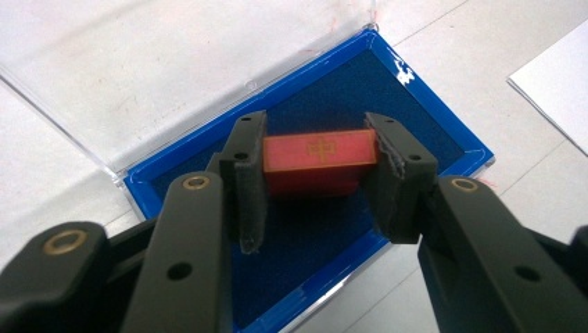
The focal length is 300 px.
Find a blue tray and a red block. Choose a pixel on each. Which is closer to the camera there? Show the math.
Blue tray: pixel (358, 79), depth ≈ 13.9 cm
Red block: pixel (316, 163), depth ≈ 7.7 cm
Compare the depths: 7.7 < 13.9
Closer to the camera: red block
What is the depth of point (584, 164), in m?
0.146
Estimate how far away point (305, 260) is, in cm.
11.3
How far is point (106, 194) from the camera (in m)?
0.132
